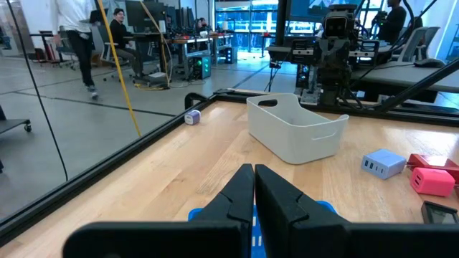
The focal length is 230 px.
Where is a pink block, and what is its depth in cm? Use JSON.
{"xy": [432, 181], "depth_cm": 34.5}
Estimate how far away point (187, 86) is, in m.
4.076
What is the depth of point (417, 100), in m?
0.816
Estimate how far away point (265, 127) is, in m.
0.489
